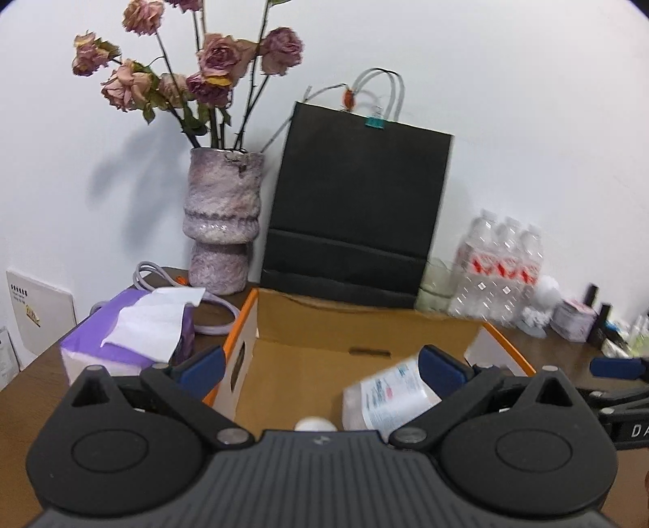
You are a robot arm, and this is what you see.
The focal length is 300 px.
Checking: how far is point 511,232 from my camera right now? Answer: Around 52.6 centimeters
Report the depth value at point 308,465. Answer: Around 5.0 centimeters
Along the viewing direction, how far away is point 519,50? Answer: Around 42.0 centimeters
